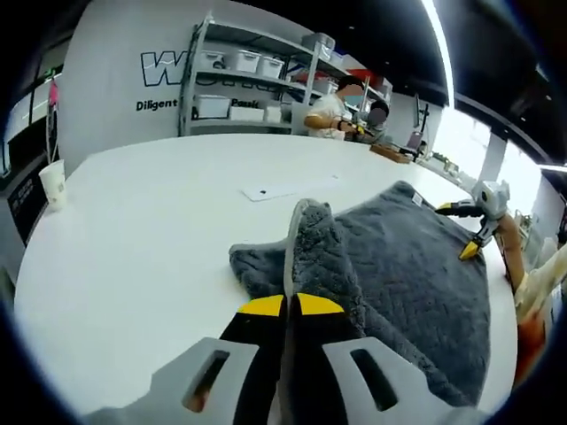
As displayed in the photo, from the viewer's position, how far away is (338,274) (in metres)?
0.149

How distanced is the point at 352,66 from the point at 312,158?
14.362ft

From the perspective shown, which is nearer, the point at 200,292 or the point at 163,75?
the point at 200,292

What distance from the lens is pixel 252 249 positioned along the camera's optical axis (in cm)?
17.0

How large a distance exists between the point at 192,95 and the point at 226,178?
1617 millimetres

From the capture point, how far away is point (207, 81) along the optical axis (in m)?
1.801

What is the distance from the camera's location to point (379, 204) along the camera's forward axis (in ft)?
1.171

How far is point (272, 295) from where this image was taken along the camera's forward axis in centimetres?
13.5

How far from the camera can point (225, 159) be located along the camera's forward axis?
450mm

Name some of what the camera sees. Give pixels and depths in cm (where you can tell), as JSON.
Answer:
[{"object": "white table", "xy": [151, 220], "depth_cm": 20.0}, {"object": "paper cup", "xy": [54, 183]}, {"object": "dark grey towel", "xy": [407, 257], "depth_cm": 22.0}]

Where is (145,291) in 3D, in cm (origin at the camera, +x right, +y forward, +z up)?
(-12.5, 12.0, -7.1)

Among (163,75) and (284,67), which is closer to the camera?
(163,75)

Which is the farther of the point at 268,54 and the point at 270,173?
the point at 268,54

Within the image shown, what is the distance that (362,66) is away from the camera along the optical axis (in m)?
3.385

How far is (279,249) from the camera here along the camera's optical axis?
180mm

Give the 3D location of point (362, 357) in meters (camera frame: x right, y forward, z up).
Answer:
(0.032, 0.057, -0.062)

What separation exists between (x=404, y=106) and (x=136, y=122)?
659.7 centimetres

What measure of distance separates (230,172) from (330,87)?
113.40 inches
